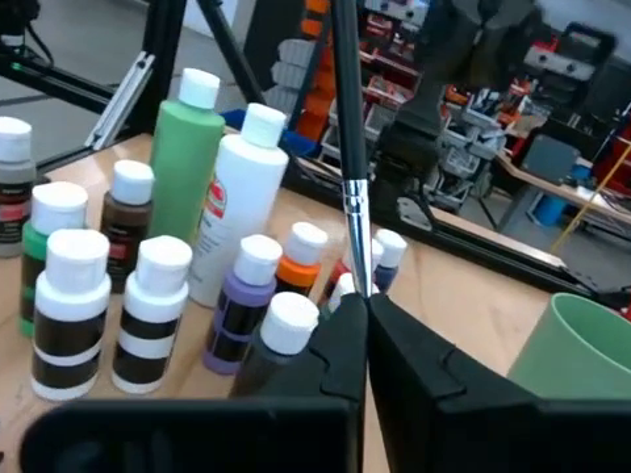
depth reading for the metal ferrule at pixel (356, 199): 10.4cm
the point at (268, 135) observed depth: 29.8cm
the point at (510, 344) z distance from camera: 46.5cm
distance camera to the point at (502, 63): 29.1cm
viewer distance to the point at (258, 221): 32.1cm
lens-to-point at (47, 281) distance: 21.1cm
